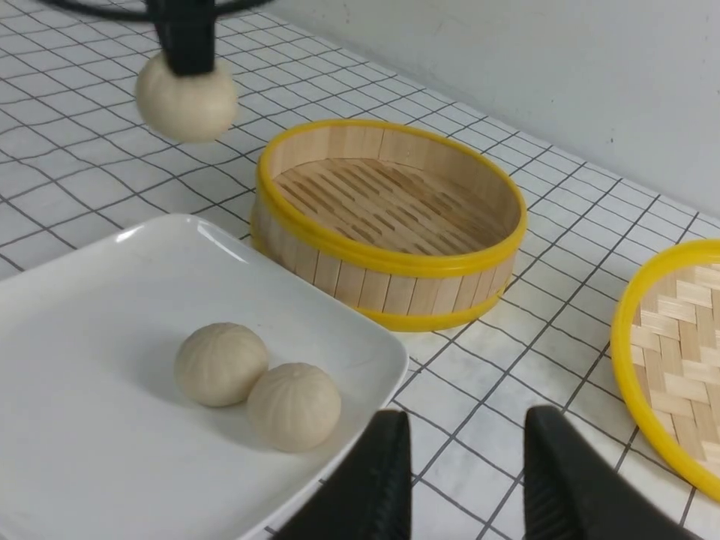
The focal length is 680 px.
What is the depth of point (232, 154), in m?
0.661
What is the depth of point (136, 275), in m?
0.485
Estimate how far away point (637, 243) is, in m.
0.694
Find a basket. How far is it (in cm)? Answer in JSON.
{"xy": [389, 214], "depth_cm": 58.3}
